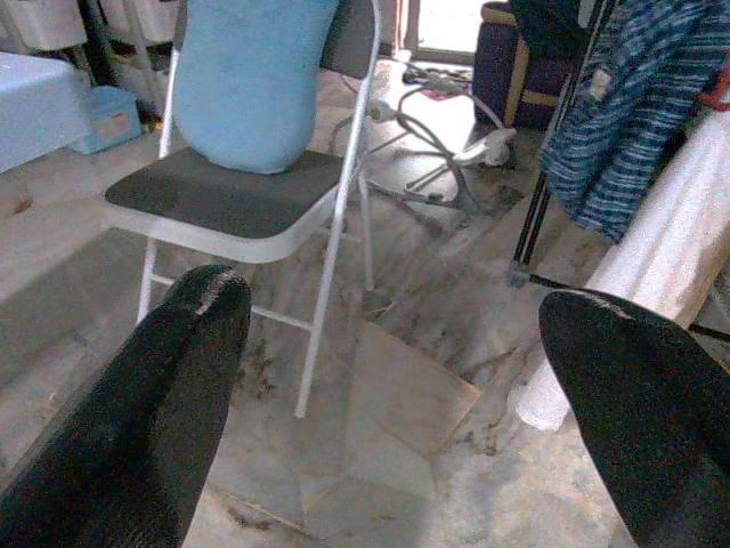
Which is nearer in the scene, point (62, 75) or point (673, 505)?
point (673, 505)

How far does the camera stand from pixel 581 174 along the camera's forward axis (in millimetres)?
639

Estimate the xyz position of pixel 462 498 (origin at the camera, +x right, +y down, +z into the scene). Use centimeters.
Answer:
(16.6, 39.9, 82.3)

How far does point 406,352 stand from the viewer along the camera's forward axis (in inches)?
42.43

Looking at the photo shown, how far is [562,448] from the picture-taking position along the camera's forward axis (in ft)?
2.97

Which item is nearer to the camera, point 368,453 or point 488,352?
point 368,453

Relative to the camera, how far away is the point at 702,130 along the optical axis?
49.1 centimetres

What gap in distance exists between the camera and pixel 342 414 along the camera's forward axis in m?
0.94

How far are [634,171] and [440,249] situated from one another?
0.83 m

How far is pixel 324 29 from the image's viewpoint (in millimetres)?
781

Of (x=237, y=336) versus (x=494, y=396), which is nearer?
(x=237, y=336)

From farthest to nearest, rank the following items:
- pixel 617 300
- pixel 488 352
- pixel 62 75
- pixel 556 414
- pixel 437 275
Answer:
pixel 437 275
pixel 488 352
pixel 556 414
pixel 62 75
pixel 617 300

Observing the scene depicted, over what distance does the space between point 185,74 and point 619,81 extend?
0.72 m

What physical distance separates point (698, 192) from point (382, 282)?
2.699 feet

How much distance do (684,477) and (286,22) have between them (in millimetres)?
856

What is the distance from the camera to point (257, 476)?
83.9cm

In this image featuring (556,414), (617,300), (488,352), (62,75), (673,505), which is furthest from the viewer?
(488,352)

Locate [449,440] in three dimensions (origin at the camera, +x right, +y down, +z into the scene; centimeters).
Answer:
(15.8, 32.5, 90.9)

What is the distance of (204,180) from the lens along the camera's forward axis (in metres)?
0.83

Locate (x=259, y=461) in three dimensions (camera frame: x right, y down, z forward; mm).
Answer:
(-204, 348, 859)

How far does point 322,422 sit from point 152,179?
562 mm

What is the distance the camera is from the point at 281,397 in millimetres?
964

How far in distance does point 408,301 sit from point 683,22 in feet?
2.73
